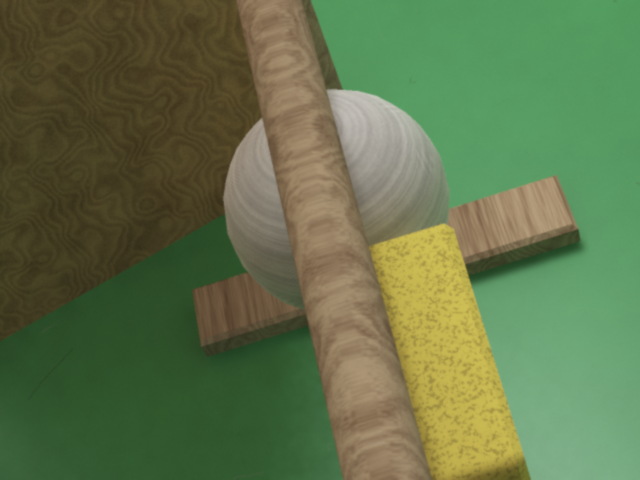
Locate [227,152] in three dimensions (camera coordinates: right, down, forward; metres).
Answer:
(-0.040, -0.038, 0.595)

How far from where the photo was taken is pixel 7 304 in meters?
0.60

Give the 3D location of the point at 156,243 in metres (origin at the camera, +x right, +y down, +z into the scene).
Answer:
(-0.072, 0.002, 0.612)

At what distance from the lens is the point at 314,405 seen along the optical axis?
54.7cm

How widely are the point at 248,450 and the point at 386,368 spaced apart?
24.8cm

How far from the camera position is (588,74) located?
61.3 cm

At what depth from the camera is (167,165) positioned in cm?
58.4

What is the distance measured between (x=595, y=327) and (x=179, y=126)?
0.19m

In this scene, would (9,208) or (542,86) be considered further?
(542,86)

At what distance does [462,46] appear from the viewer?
64.3 centimetres

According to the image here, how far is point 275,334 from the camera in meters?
0.57

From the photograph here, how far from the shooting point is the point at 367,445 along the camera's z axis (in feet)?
0.95

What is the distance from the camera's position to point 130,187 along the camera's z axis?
58.3 centimetres

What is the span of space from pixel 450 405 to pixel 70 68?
0.26m

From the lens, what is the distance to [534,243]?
0.56 metres

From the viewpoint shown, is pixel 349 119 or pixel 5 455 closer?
pixel 349 119

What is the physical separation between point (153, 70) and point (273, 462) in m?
0.16

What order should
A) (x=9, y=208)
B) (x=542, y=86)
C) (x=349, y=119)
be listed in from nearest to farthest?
(x=349, y=119) < (x=9, y=208) < (x=542, y=86)

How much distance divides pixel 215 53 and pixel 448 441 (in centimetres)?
27.5

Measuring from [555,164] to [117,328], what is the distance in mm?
200

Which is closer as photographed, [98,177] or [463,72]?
[98,177]

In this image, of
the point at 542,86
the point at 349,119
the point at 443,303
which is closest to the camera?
the point at 443,303

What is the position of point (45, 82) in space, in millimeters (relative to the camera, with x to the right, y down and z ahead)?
(-105, -60, 527)
